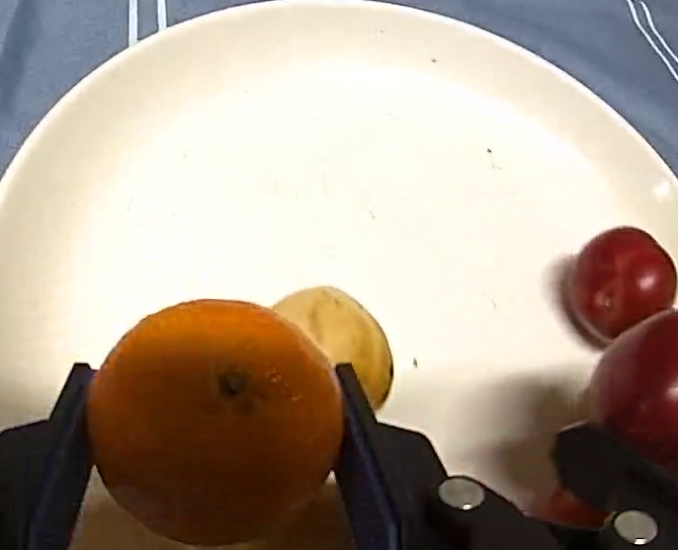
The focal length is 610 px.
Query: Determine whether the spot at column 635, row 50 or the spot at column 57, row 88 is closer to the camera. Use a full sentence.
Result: Of the spot at column 635, row 50 and the spot at column 57, row 88, nearest the camera position is the spot at column 57, row 88.
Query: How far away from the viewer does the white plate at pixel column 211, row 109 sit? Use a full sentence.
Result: The white plate at pixel column 211, row 109 has a depth from the camera of 20.2 cm.
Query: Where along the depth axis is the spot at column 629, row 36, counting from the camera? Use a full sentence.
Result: The depth of the spot at column 629, row 36 is 32.3 cm.
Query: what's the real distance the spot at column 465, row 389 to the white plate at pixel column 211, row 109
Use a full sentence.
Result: The distance separating the spot at column 465, row 389 and the white plate at pixel column 211, row 109 is roughly 12.6 cm.
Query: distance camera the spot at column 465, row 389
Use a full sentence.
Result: The range from the camera to the spot at column 465, row 389 is 18.5 cm.
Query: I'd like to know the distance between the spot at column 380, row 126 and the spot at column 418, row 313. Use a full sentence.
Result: A string stretched from the spot at column 380, row 126 to the spot at column 418, row 313 would measure 7.6 cm.
